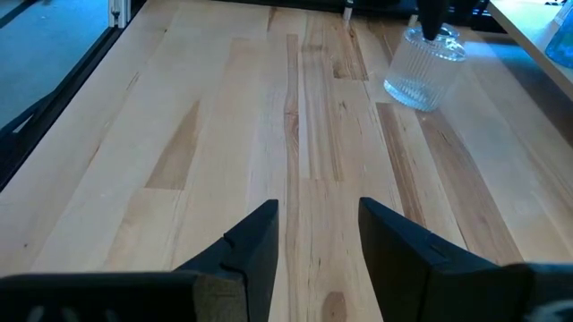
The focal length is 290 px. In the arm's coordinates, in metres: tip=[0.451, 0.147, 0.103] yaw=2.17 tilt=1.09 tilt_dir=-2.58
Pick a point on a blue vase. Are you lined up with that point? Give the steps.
Blue vase: at (556, 52)
Going straight down, the gripper lands at: (296, 299)
Error right in the image ≈ 0.306 m
Error up in the image ≈ 0.264 m
Image right, in the arm's axes = (cos(yaw), sin(yaw)) = (cos(2.17), sin(2.17)) = (-0.564, 0.826)
Image up, in the arm's axes = (-sin(yaw), cos(yaw)) = (-0.826, -0.564)
Move = error right * image right + error up * image up = 0.306 * (-0.564, 0.826) + 0.264 * (-0.826, -0.564) = (-0.391, 0.104) m
New position = tip + move = (0.451, 0.147) + (-0.391, 0.104) = (0.060, 0.251) m
Length of the move = sqrt((-0.391)^2 + 0.104^2) = 0.405 m
Lined up (within 0.02 m)? 0.405 >= 0.02, so no
